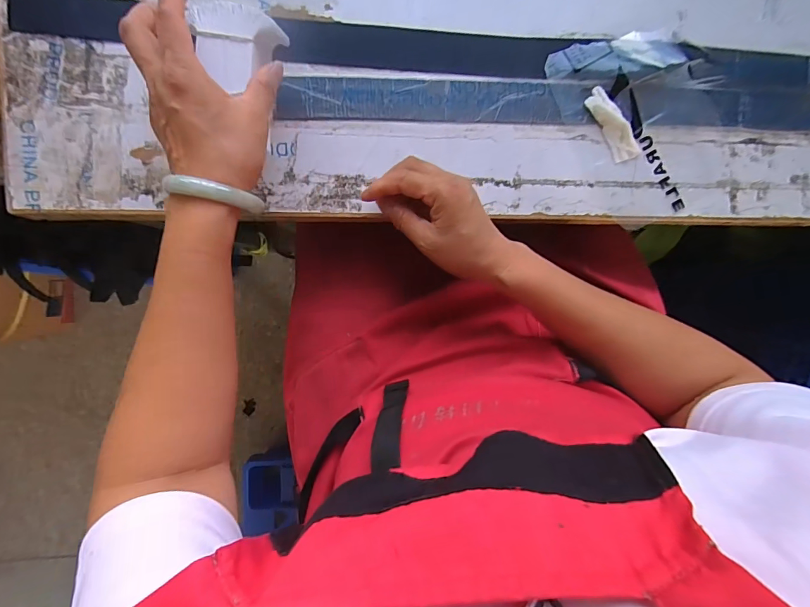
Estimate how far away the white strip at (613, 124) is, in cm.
38.7
